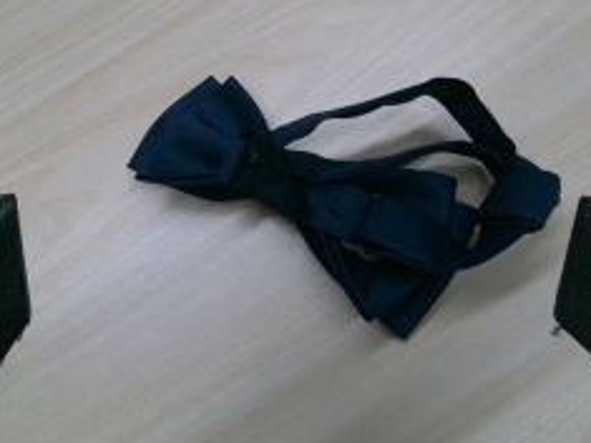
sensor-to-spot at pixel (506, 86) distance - 0.198 m
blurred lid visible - nope
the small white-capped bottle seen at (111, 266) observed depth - can't see any small white-capped bottle
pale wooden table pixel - (99, 26)
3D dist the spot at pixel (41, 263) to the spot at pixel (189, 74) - 0.094 m
